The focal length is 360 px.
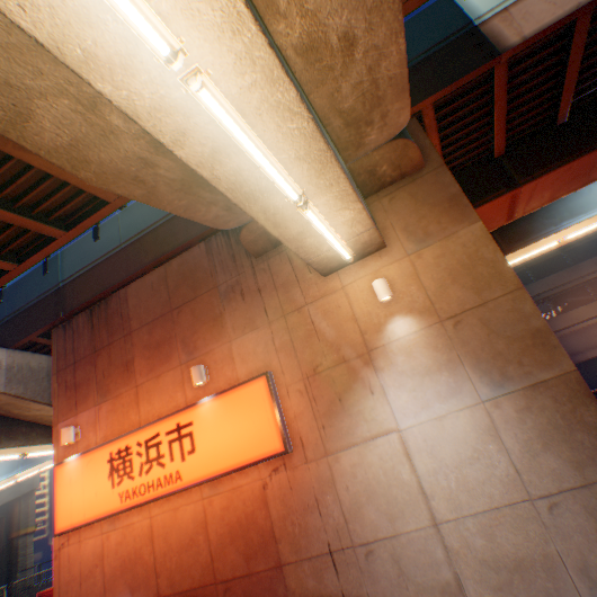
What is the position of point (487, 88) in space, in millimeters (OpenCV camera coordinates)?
(4728, -5281, 8722)

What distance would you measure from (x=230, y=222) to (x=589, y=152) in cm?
979

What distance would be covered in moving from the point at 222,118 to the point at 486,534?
6.92m

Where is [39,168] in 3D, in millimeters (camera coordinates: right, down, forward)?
(-4855, -2463, 6768)

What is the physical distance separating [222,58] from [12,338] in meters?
13.6

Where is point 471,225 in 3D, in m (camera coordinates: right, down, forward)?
(3.37, -1.43, 6.90)

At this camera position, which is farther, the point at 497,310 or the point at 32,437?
the point at 32,437

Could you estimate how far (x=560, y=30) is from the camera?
771 cm

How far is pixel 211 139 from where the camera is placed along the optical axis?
3.94m

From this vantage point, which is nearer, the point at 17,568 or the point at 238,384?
the point at 238,384

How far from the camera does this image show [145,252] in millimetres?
10860

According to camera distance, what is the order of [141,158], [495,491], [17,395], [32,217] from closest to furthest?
1. [141,158]
2. [495,491]
3. [32,217]
4. [17,395]

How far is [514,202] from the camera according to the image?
420 inches

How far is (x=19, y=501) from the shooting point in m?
30.4

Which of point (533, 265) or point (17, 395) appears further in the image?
point (533, 265)

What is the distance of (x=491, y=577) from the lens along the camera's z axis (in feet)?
18.2

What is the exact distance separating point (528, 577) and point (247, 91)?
747 cm

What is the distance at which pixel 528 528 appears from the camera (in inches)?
216

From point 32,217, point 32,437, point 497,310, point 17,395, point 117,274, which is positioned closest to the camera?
point 497,310

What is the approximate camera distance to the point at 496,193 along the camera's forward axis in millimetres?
10237

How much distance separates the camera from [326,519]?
6758 mm

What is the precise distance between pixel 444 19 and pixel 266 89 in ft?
25.2

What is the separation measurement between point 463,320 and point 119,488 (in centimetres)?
852
